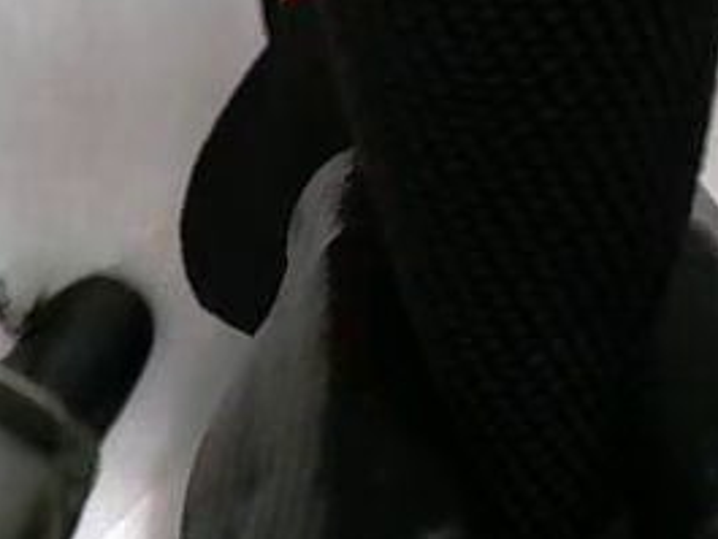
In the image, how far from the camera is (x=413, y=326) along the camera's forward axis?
0.202 ft

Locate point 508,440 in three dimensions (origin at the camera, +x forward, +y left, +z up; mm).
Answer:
(60, -8, -9)

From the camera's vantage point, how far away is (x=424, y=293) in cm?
5.9

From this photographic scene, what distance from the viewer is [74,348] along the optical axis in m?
0.577

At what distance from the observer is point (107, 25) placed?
615 mm

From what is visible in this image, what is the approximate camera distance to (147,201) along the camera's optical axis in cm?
62.7

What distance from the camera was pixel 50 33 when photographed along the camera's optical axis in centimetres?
61.0

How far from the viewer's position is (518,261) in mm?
57

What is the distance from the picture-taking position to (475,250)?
0.057 metres

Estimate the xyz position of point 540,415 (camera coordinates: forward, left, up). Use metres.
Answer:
(0.060, -0.010, -0.008)

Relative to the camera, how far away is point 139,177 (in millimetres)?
625
